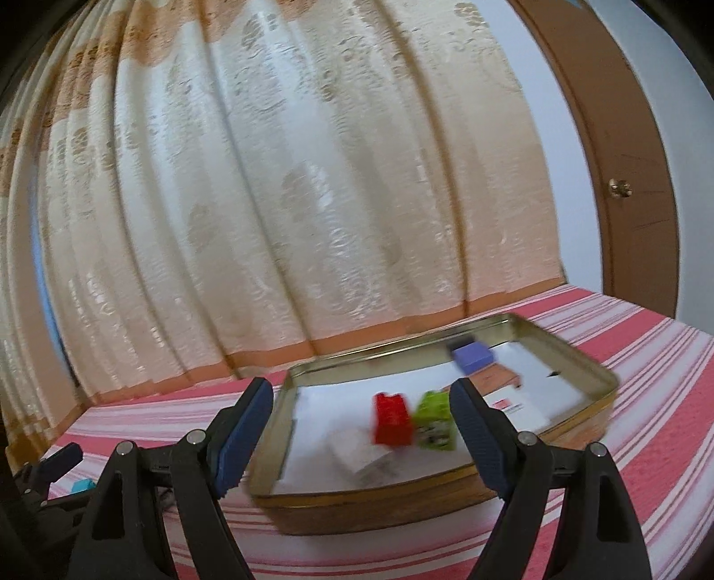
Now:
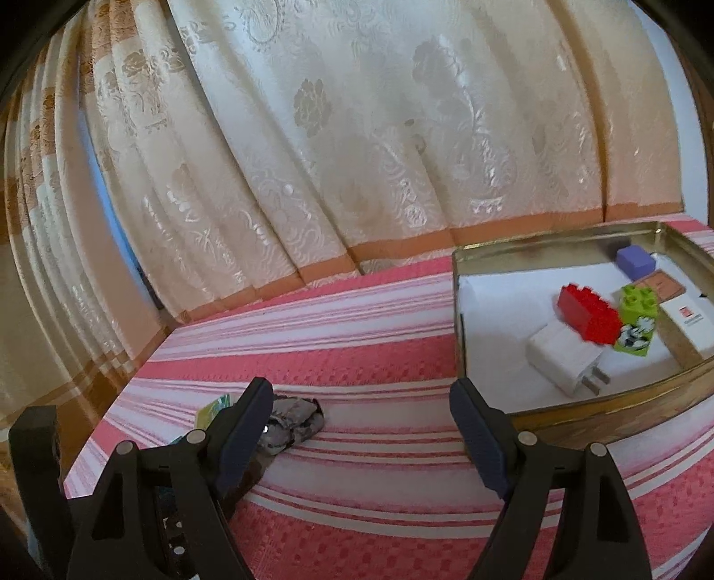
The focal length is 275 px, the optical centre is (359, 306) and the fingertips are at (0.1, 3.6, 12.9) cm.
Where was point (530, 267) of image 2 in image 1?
[367, 374]
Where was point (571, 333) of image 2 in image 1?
[366, 436]
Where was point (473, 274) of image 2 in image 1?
[312, 384]
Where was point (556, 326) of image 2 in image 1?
[355, 431]
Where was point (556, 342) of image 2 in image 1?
[346, 445]
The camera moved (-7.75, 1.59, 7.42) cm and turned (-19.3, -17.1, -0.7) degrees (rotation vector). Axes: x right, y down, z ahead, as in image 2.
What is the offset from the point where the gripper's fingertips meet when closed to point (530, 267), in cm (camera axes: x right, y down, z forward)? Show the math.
Same point in image 1: (367, 374)
Lens distortion: too large to triangulate
Depth by eye ≈ 25.0 cm
Right of the camera ≈ 18.2 cm
Down from the camera ≈ -4.3 cm
Offset = (right, down, depth) − fingertips = (18.2, -4.3, 25.0) − (0.1, 3.6, 12.9) = (18.1, -7.9, 12.1) cm
Between the fingers? no
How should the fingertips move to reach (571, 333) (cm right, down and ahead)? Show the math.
Same point in image 1: (366, 436)
Lens distortion: too large to triangulate
Depth by eye ≈ 14.8 cm
Right of the camera ≈ 14.6 cm
Down from the camera ≈ 1.8 cm
Offset = (right, down, depth) − fingertips = (14.6, 1.8, 14.8) − (0.1, 3.6, 12.9) = (14.5, -1.8, 1.9) cm
Between the fingers? no
